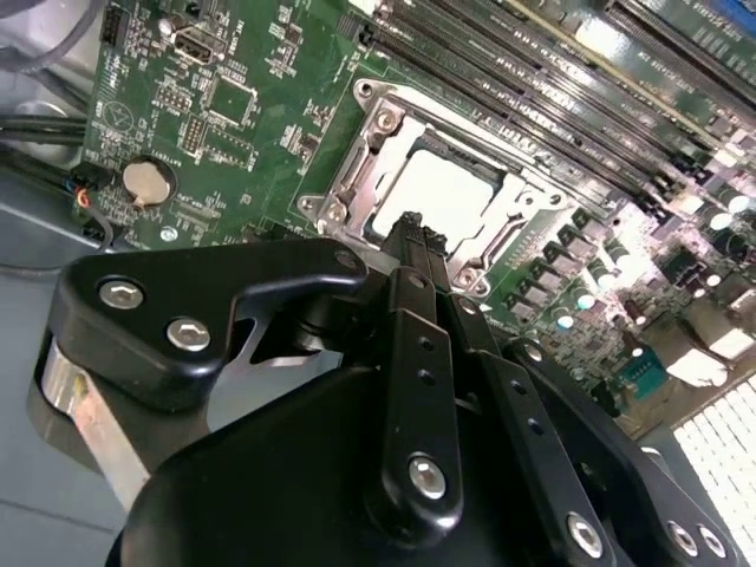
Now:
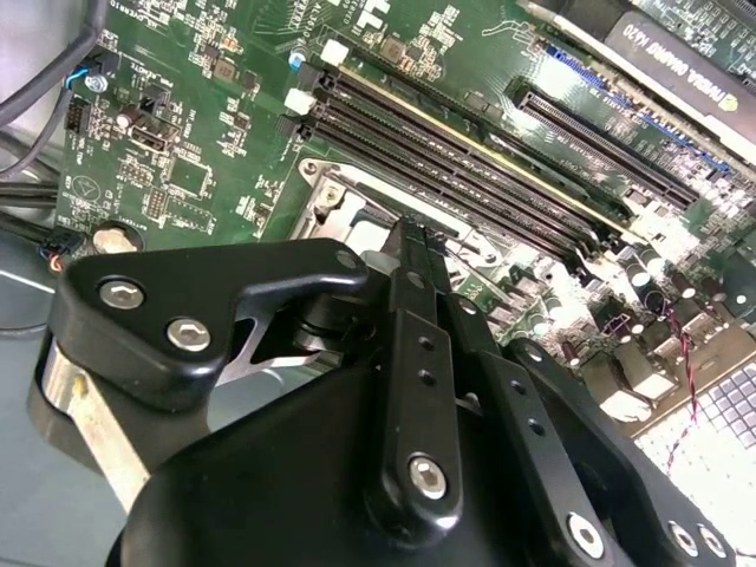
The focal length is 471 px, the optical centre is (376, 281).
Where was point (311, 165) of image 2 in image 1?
[366, 88]
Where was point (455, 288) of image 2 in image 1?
[515, 233]
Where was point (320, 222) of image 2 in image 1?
[374, 153]
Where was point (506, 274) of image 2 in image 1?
[568, 220]
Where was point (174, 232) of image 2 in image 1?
[211, 168]
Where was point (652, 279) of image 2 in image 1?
[731, 223]
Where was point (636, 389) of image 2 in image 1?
[712, 348]
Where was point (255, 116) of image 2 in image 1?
[309, 28]
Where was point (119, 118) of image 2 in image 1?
[162, 24]
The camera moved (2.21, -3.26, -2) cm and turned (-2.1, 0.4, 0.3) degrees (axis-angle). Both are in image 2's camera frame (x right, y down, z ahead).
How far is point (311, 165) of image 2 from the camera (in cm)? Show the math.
In image 1: (366, 88)
Lens distortion: small
Without the rotation = (366, 88) rotated by (2.1, -0.4, -0.3) degrees = (361, 68)
Parallax in y = 68 - 165 = -97 px
Pixels from centre = 68 - 281 = -213 px
Depth = (focal length * move down - pixels from centre * move ahead) / parallax = (471 * (-3.26) - (-213) * (-2)) / (-97) = (-1535.46 - 426) / (-97) = -1961.46 / (-97) = 20.2 cm
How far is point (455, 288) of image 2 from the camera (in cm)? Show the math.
In image 1: (515, 233)
Lens distortion: small
Without the rotation = (515, 233) rotated by (2.1, -0.4, -0.3) degrees = (512, 215)
Parallax in y = 215 - 288 = -73 px
Pixels from centre = 215 - 281 = -66 px
Depth = (focal length * move down - pixels from centre * move ahead) / parallax = (471 * (-3.26) - (-66) * (-2)) / (-73) = (-1535.46 - 132) / (-73) = -1667.46 / (-73) = 22.8 cm
